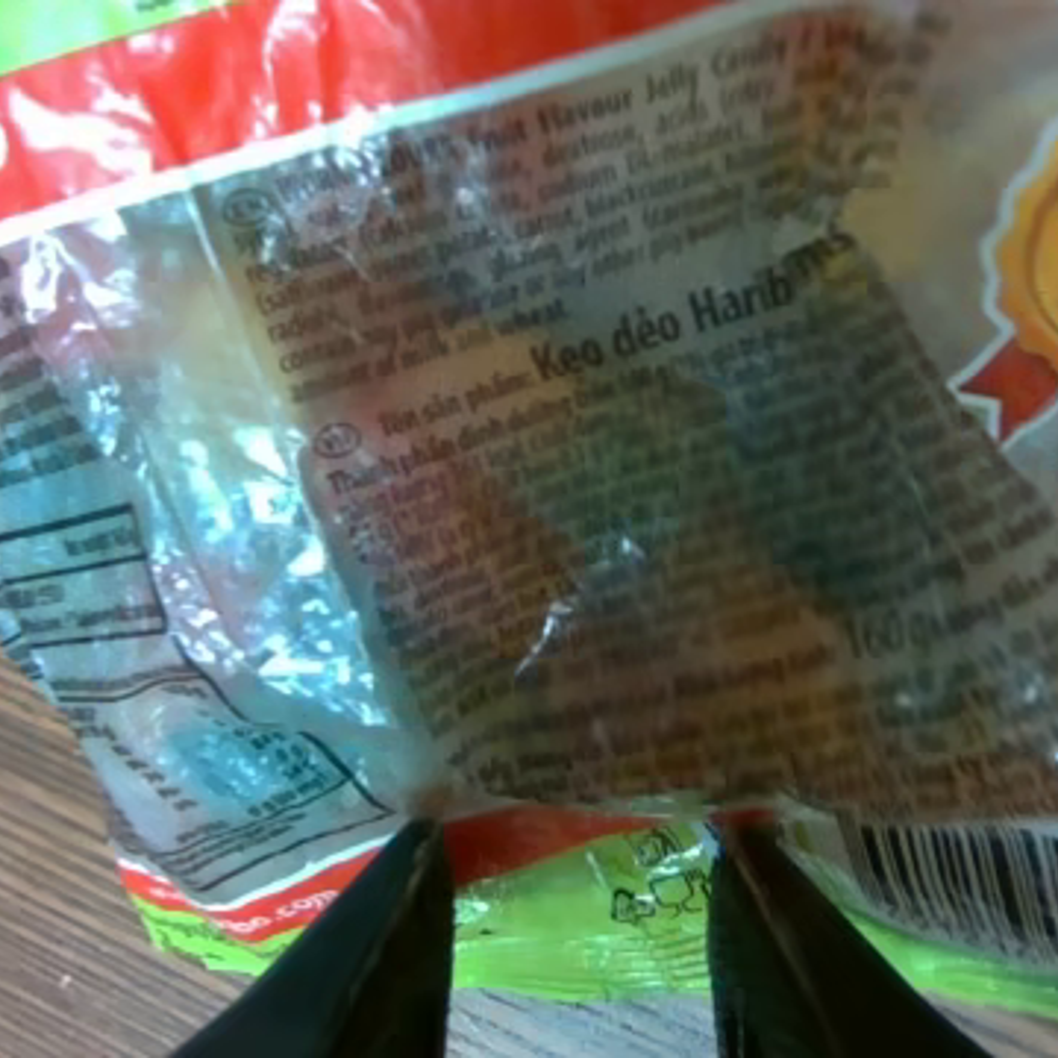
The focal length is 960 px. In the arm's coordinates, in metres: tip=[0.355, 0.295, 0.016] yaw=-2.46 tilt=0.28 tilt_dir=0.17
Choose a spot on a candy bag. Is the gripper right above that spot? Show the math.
Candy bag: at (462, 342)
Where the gripper would land: (573, 874)
Offset right in the picture ≈ -0.006 m
Offset up in the picture ≈ 0.053 m
Picture right, in the arm's axes = (cos(yaw), sin(yaw)) = (cos(-2.46), sin(-2.46)) = (-0.777, -0.630)
Picture up, in the arm's axes = (-sin(yaw), cos(yaw)) = (0.630, -0.777)
Move = offset right × picture right + offset up × picture up = -0.006 × (-0.777, -0.630) + 0.053 × (0.630, -0.777) = (0.038, -0.037) m
Target = tip + move = (0.355, 0.295) + (0.038, -0.037) = (0.393, 0.258) m
Length of the move = √(0.038² + (-0.037)²) = 0.053 m
Lined up (within 0.02 m)? 0.053 ≥ 0.02, so no
